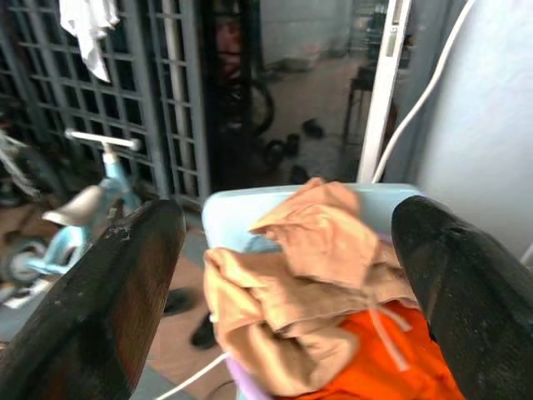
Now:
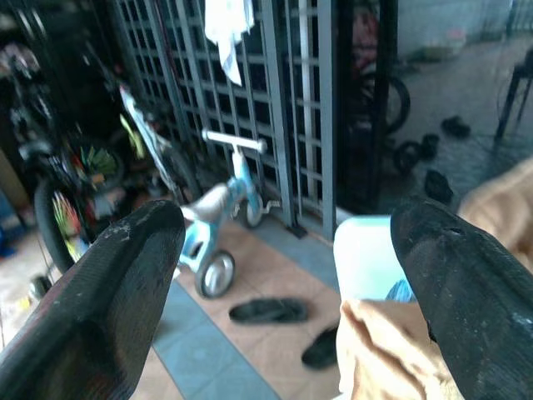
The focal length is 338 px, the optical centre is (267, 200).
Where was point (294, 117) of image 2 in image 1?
[166, 116]
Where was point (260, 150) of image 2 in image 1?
[133, 147]
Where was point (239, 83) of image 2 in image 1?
[105, 80]
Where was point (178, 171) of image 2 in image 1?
[38, 174]
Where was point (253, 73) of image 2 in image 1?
[120, 71]
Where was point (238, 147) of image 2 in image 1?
[109, 145]
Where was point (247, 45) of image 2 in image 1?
[112, 41]
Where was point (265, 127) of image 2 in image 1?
[137, 125]
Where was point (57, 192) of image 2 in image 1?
out of view
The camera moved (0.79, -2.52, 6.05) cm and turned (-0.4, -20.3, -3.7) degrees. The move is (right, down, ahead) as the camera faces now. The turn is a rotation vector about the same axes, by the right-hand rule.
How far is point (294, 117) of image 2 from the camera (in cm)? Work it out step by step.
Match in image 1: (166, 116)
Lens distortion: small
Corrected for the turn = (166, 116) rotated by (0.4, 20.3, 3.7) degrees = (294, 114)
Parallax in y = 114 − 117 = -3 px, too small to triangulate
Depth by eye ≈ 121.5 cm
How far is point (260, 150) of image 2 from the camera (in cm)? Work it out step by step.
Match in image 1: (133, 147)
Lens distortion: small
Corrected for the turn = (133, 147) rotated by (0.4, 20.3, 3.7) degrees = (262, 144)
Parallax in y = 144 − 150 = -6 px, too small to triangulate
Depth by eye ≈ 120.4 cm
